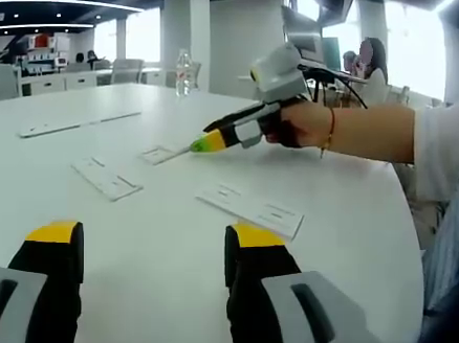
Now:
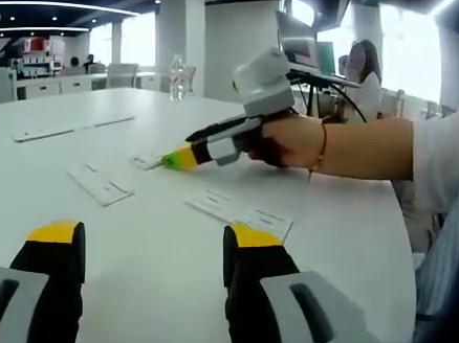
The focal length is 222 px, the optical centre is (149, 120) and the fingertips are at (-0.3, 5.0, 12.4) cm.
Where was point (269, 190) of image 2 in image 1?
[279, 182]
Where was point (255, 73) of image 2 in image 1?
[272, 64]
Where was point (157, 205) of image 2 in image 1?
[167, 199]
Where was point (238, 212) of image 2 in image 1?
[247, 206]
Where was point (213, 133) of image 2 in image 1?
[233, 120]
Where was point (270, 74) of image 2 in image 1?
[285, 65]
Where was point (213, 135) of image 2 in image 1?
[234, 121]
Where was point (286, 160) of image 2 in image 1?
[300, 141]
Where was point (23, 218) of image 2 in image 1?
[28, 214]
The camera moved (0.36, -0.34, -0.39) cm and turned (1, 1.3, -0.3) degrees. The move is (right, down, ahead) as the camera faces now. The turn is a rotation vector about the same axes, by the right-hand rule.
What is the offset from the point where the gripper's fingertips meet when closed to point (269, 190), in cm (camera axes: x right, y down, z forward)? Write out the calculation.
Match in image 1: (279, 182)
Lens distortion: too large to triangulate
Depth by eye ≈ 22.7 cm
Right of the camera ≈ 14.3 cm
Down from the camera ≈ 8.5 cm
Offset = (right, down, depth) - fingertips = (14.3, 8.5, 22.7) - (-0.3, 5.0, 12.4) = (14.6, 3.5, 10.3) cm
If I closed now, would that point be between the fingertips? no
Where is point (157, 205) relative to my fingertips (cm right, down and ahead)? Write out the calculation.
Match in image 1: (167, 199)
Lens distortion: small
With the camera's turn undone = (167, 199) rotated by (-1, -1.3, 0.3) degrees = (162, 203)
Shift in x = 162 - 157 = 5 px, too small to triangulate
Depth by eye ≈ 21.3 cm
Right of the camera ≈ 0.8 cm
Down from the camera ≈ 8.7 cm
Offset = (right, down, depth) - fingertips = (0.8, 8.7, 21.3) - (-0.3, 5.0, 12.4) = (1.1, 3.7, 8.9) cm
If I closed now, would that point be between the fingertips? no
